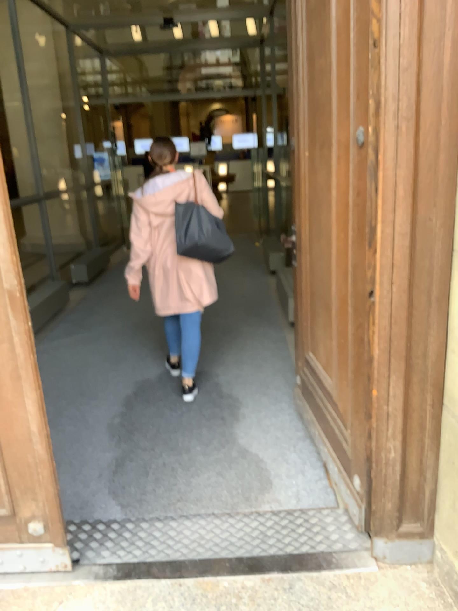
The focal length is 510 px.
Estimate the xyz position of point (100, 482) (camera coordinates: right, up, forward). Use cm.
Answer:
(-63, -86, 248)

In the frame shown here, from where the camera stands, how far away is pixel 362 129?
1.60 m

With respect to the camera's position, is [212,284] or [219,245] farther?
[212,284]

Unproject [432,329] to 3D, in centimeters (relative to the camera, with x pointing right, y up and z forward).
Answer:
(63, -8, 161)

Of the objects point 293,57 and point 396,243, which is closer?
point 396,243

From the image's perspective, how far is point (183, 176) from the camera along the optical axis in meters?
3.02

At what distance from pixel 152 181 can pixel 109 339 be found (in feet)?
6.06

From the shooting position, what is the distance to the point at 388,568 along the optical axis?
183 centimetres

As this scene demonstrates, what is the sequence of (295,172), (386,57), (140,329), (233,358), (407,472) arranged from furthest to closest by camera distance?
(140,329) → (233,358) → (295,172) → (407,472) → (386,57)

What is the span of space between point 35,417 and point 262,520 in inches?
41.1

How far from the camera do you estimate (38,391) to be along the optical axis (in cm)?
169

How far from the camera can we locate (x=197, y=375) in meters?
3.61

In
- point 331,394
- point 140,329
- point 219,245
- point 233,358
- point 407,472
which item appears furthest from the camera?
point 140,329

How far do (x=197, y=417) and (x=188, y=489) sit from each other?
68cm

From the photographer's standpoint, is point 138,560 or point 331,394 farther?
point 331,394

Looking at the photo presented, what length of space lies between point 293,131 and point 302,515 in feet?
5.73

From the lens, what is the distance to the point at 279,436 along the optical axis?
280 cm

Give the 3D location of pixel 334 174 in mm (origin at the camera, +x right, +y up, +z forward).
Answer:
(383, 476, 1889)

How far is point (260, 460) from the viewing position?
259 centimetres

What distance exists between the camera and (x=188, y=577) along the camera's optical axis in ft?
6.01

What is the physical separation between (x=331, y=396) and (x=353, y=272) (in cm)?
66

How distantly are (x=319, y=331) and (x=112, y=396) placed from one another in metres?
1.66

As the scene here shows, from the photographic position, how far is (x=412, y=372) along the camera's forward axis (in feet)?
5.47
